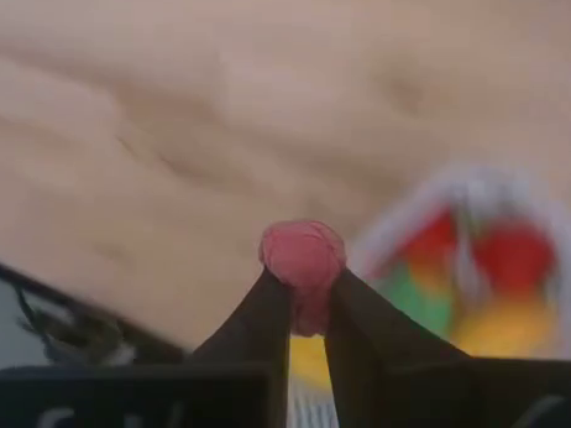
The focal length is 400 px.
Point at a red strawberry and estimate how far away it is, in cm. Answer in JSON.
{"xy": [512, 250], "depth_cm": 24.3}
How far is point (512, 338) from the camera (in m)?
0.26
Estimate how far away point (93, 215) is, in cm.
34.5
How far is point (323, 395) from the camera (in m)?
0.29
